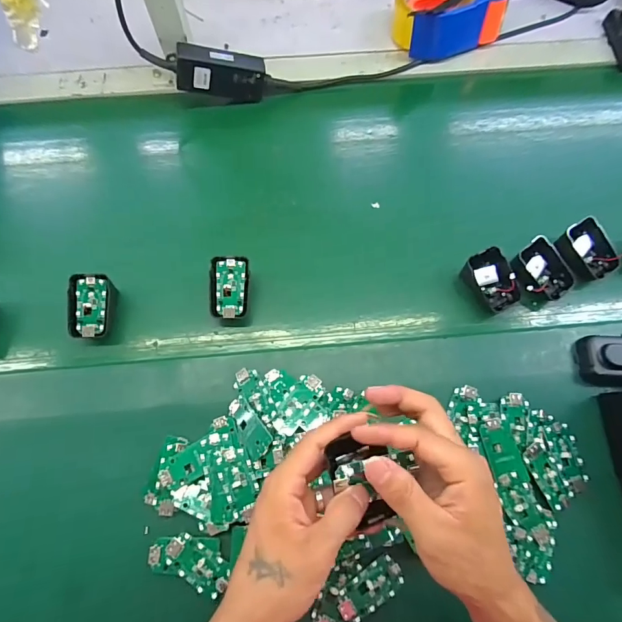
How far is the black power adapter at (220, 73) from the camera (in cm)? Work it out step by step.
Opposite edges: (175, 65), (265, 84)
Real span ≈ 12.3 cm
Span in pixels = √((265 − 175)² + (84 − 65)²) = 92 px
Focal length ≈ 410 px
Distance from the camera = focal length × real span ÷ span in pixels = 410 × 12.3 ÷ 92 = 54.8 cm
